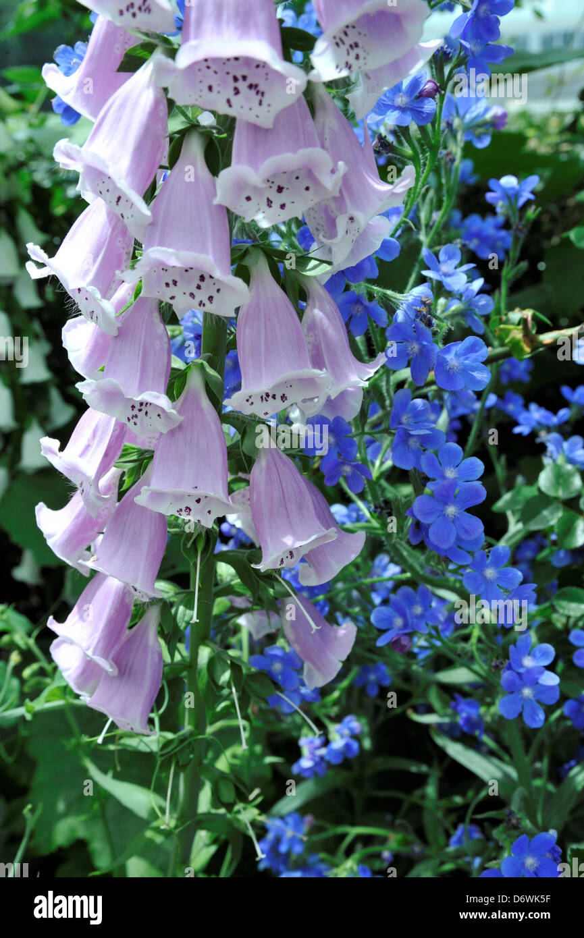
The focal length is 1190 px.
<question>Give the true size of the pink foxglove bell at (356, 195) along its longest axis. (Unit: cm) Round it.</question>
<answer>4 centimetres</answer>
<question>Give the true size of the blue anchusa flower cluster at (329, 748) along its longest axis. (Unit: cm) Round it.</question>
<answer>3 centimetres</answer>
<question>Give the true size of the drooping bell-shaped flower at (190, 241) along its longest axis. (Unit: cm) Round it.</question>
<answer>4 centimetres</answer>
<question>How wide is the blue flower at (451, 512) from the gripper's point of view? (Unit: cm) Round it.</question>
<answer>2 centimetres</answer>
<question>Measure the width of the pink foxglove bell at (356, 195) from the image. (Unit: cm) Round it.</question>
<answer>3 centimetres</answer>
<question>Which is closer to the camera if you compare the blue anchusa flower cluster at (329, 748) and the blue flower at (451, 512)?</question>
<answer>The blue flower</answer>
<question>Distance of the green leaf at (480, 764) from the lens? (Unit: cm) Round it.</question>
<answer>41 centimetres</answer>
